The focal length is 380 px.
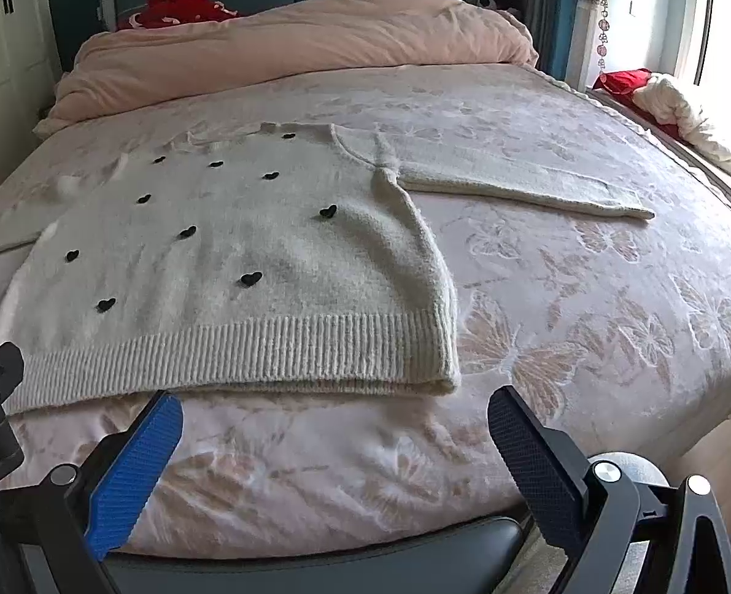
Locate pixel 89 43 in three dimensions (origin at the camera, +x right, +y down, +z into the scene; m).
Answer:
(-1.049, -0.988, 0.928)

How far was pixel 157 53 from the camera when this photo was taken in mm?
802

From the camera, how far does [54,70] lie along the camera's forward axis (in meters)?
1.282

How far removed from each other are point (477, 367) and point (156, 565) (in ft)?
0.958

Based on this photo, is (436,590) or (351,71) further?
(351,71)

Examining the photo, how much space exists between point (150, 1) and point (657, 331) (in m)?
1.734

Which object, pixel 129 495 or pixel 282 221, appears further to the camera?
pixel 282 221

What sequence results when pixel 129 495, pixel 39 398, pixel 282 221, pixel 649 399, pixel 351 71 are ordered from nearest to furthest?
pixel 129 495 → pixel 39 398 → pixel 649 399 → pixel 282 221 → pixel 351 71

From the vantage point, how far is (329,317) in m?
0.313

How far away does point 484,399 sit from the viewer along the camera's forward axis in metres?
0.278

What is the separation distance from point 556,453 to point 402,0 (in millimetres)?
1644

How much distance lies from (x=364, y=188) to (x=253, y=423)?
1.041 ft

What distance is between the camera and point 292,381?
271 millimetres

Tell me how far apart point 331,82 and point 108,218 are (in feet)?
2.342

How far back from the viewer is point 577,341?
312 millimetres

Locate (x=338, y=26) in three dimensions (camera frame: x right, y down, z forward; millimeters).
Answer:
(-69, -859, 983)

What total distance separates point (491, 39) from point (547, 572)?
1.616 metres

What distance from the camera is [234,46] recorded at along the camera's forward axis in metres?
0.851

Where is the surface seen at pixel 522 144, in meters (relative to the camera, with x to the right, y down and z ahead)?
(0.304, -0.288, 0.644)

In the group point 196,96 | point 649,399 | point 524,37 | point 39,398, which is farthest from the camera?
point 524,37

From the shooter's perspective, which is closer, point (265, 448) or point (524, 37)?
point (265, 448)

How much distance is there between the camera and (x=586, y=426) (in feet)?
0.853

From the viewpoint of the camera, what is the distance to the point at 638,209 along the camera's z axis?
1.525 ft
